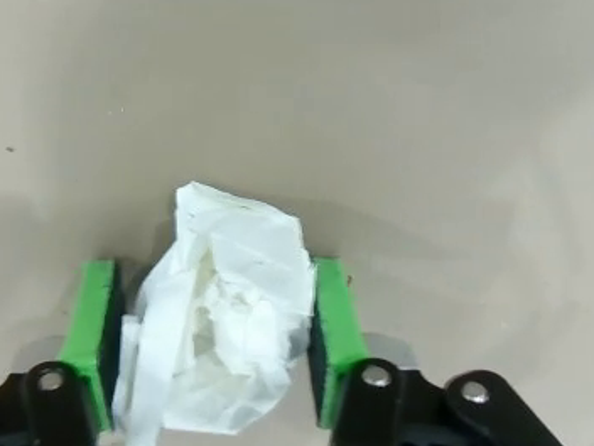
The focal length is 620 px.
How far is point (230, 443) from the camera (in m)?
0.18
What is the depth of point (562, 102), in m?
0.13
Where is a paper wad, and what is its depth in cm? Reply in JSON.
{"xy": [220, 325], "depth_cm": 12.4}
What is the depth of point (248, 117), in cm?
13.1
